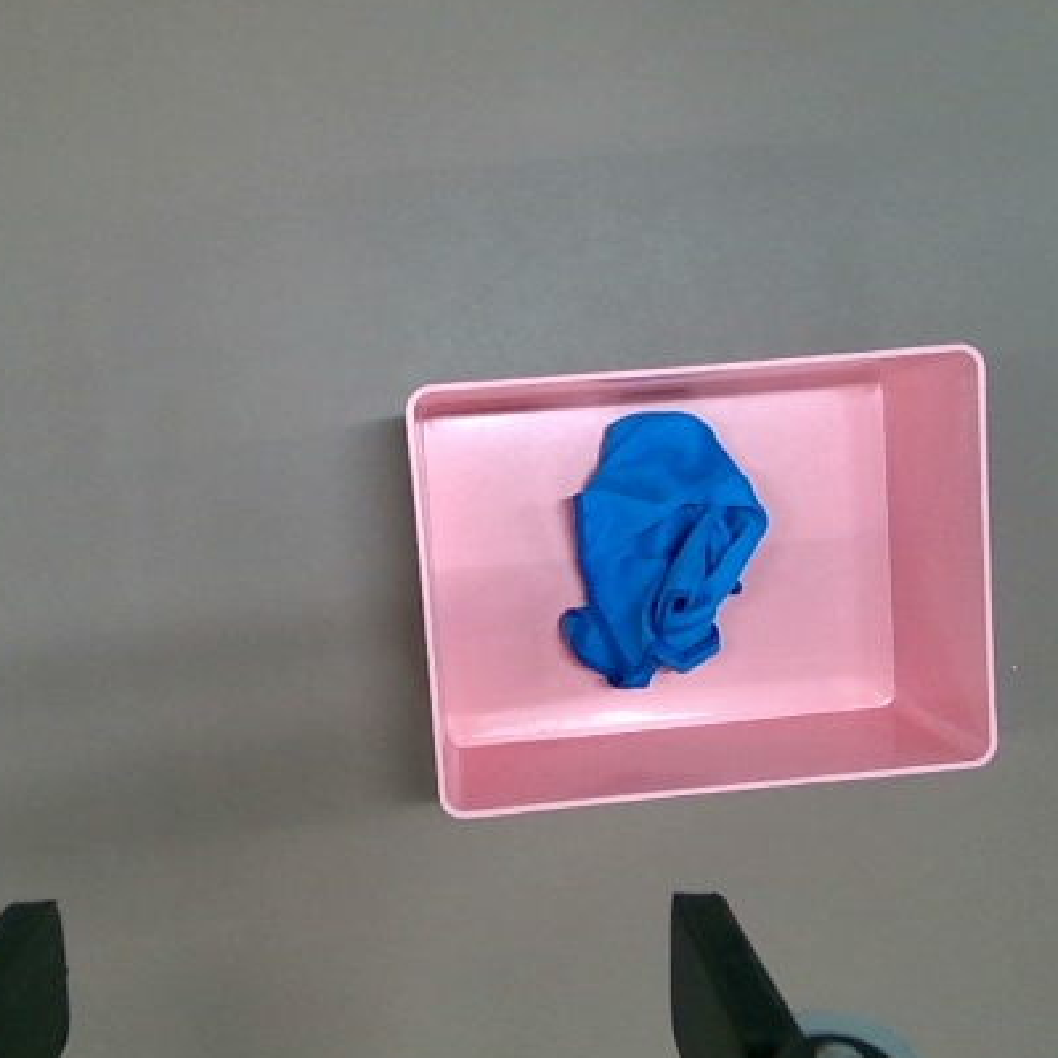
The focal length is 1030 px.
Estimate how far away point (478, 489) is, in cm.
65.4
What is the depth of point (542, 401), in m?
0.640
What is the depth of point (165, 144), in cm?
62.8
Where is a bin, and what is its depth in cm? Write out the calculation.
Position in the image: (934, 566)
Endpoints: (423, 604), (989, 555)
Span in pixels = √((989 − 423)² + (604 − 555)²) = 568 px
True span ≈ 33.4 cm
Distance = focal length × true span / span in pixels = 1030 × 33.4 / 568 = 60.6 cm
